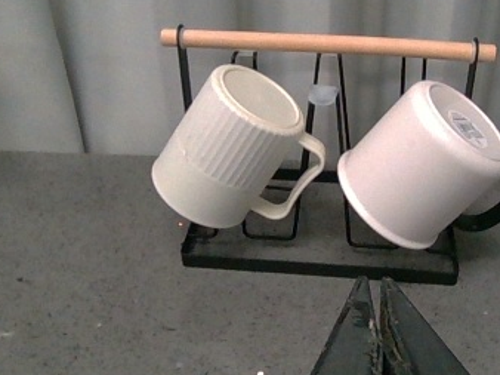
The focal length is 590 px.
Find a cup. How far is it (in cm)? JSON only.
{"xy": [237, 134], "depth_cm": 39.5}
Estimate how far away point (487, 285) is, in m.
0.475
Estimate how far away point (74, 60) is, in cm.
59.4
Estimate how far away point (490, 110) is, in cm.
63.1
